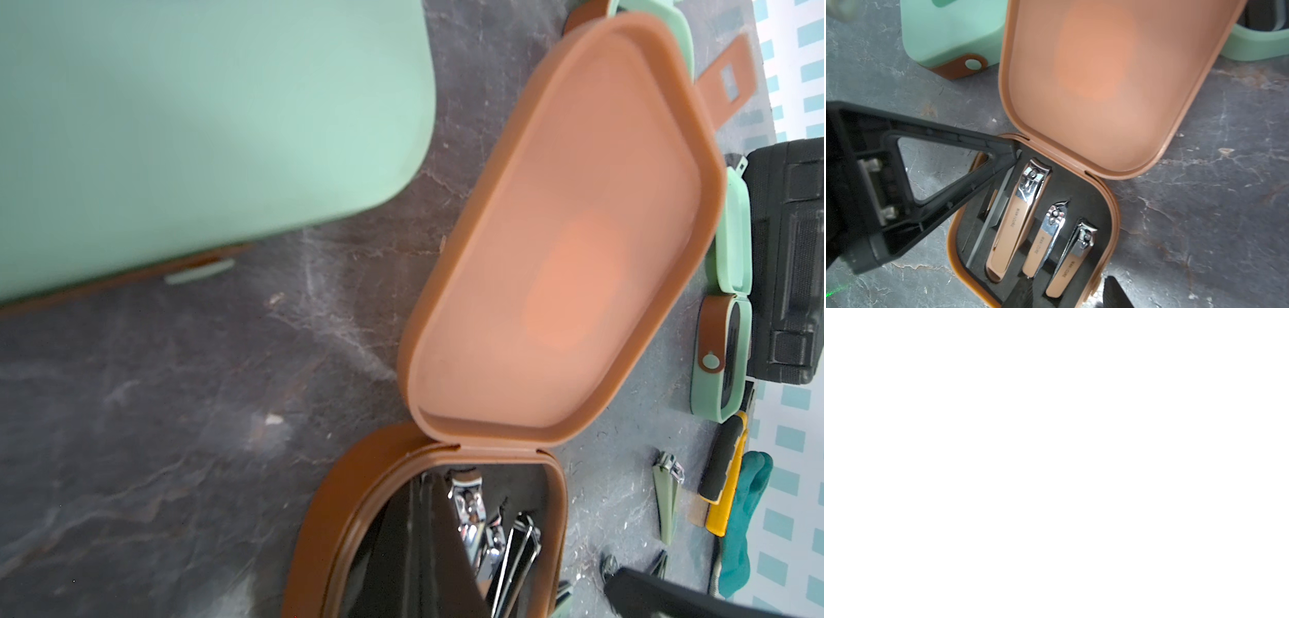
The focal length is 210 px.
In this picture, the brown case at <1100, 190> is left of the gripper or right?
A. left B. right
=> B.
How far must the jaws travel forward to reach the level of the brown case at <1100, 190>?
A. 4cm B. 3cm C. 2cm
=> A.
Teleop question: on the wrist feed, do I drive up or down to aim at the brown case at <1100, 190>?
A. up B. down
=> A.
